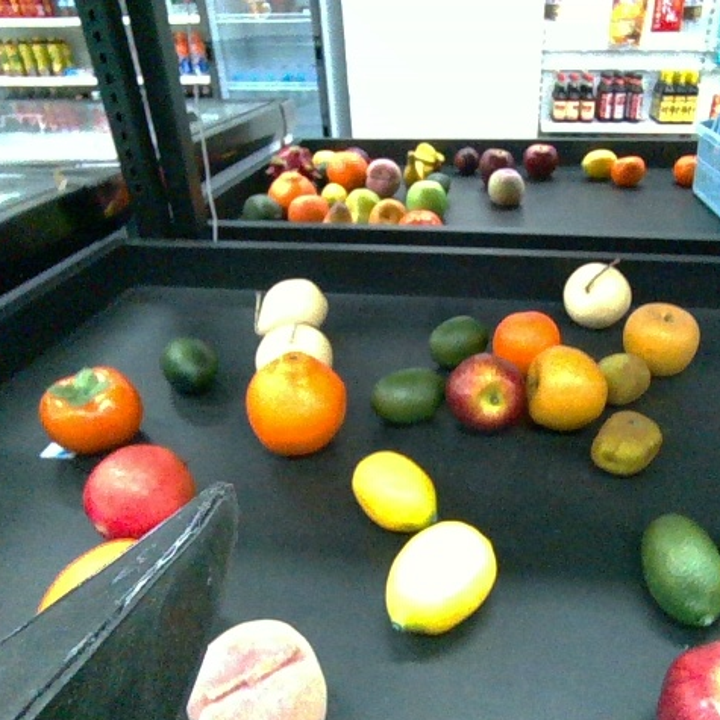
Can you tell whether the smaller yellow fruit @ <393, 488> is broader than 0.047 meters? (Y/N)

Y

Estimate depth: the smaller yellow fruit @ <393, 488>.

The smaller yellow fruit @ <393, 488> sits about 51.8 centimeters away.

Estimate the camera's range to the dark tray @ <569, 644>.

I'd estimate 43.8 centimeters.

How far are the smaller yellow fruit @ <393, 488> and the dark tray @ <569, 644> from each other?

Around 18.5 centimeters, point to point.

